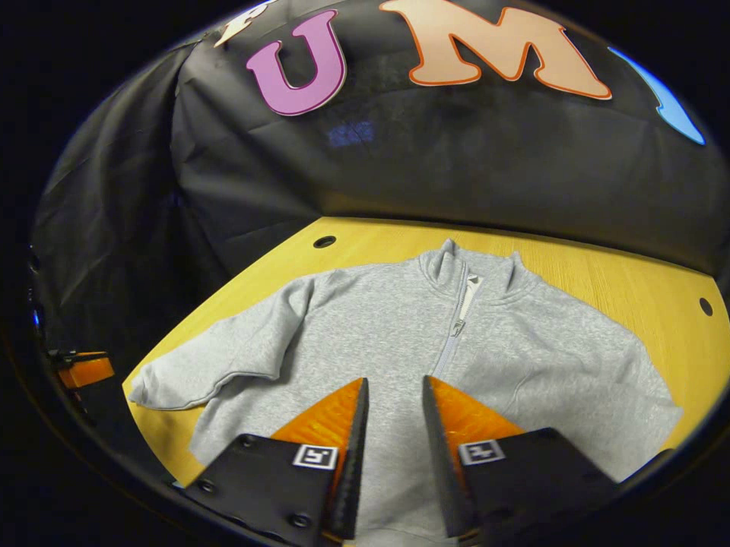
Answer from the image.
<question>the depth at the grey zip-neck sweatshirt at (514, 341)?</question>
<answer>20.2 cm.</answer>
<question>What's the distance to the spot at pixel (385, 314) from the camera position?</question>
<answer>29.9 cm.</answer>
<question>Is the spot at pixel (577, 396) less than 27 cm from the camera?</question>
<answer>Yes.</answer>
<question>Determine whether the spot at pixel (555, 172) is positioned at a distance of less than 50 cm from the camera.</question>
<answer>Yes.</answer>
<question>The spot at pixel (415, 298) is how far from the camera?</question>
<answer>30.7 cm.</answer>
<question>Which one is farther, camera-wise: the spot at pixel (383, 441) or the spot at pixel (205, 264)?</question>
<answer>The spot at pixel (205, 264).</answer>
